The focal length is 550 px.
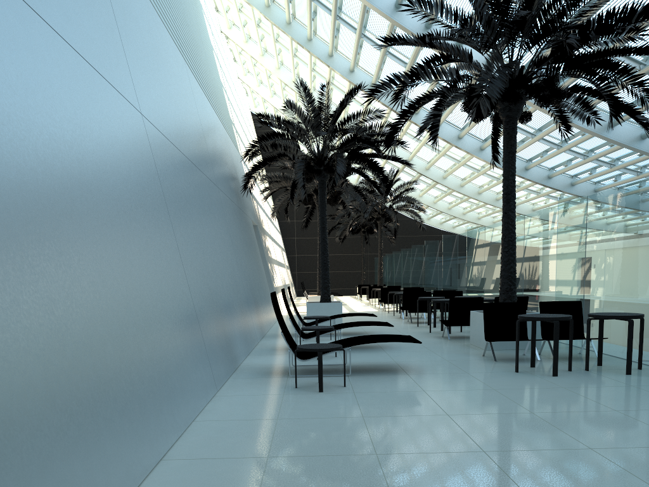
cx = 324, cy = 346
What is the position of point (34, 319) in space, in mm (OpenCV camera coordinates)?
(-1481, -138, 2823)

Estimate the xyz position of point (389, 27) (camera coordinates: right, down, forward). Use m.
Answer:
(1.88, -9.22, 16.00)

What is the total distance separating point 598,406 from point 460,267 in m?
12.7

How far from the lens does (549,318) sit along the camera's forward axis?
23.5ft

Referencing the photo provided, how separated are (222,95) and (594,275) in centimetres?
1349

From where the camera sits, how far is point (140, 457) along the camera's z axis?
3764 millimetres

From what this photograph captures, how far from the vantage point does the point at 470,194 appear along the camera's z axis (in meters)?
27.3

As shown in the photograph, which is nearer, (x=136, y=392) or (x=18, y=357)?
(x=18, y=357)

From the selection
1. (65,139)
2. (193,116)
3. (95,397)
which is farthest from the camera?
(193,116)

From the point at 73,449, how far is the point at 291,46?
23.4 metres

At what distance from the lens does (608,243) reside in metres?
8.89

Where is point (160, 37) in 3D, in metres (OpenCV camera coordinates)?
(-2.59, -4.87, 8.71)

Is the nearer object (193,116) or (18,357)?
(18,357)

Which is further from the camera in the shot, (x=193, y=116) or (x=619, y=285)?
(x=193, y=116)

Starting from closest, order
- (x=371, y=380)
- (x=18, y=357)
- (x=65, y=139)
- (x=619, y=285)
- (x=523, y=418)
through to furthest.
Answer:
(x=18, y=357) < (x=65, y=139) < (x=523, y=418) < (x=371, y=380) < (x=619, y=285)

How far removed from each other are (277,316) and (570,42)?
18.2 feet

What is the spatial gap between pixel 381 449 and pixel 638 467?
179 cm

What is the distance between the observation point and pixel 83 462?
2972mm

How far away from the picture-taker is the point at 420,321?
1623cm

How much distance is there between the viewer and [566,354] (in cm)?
910

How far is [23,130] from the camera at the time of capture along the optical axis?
322cm

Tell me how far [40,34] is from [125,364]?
237 cm

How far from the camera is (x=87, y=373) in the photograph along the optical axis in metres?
3.27
